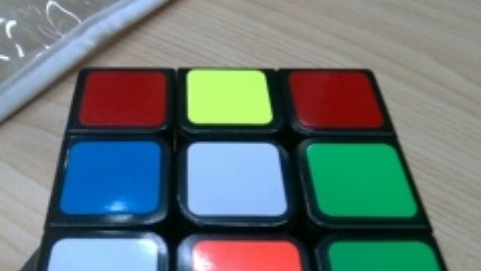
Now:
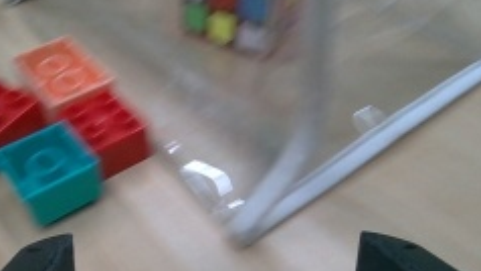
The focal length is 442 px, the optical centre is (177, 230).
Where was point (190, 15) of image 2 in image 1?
out of view
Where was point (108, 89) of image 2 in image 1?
out of view
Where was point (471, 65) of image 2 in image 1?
out of view
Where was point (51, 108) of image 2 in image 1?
out of view
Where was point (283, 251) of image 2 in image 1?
out of view
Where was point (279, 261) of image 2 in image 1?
out of view
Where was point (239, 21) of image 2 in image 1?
out of view
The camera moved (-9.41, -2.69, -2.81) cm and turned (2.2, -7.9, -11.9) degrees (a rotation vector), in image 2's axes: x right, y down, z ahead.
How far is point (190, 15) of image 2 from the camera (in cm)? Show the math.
Match in image 1: out of view, so can't triangulate
Depth ~ 25.8 cm
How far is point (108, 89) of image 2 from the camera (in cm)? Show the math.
Match in image 1: out of view, so can't triangulate
Depth ~ 20.7 cm
